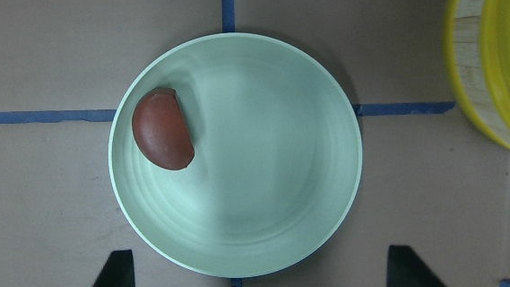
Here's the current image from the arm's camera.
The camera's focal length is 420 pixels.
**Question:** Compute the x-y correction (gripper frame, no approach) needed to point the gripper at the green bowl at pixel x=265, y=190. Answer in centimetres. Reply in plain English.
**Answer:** The in-plane displacement from the gripper axis to the green bowl at pixel x=265, y=190 amounts to 2.0 cm right and 3.2 cm down.

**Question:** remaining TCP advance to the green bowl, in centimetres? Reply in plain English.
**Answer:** The gripper's remaining advance to be level with the green bowl is 19.1 cm.

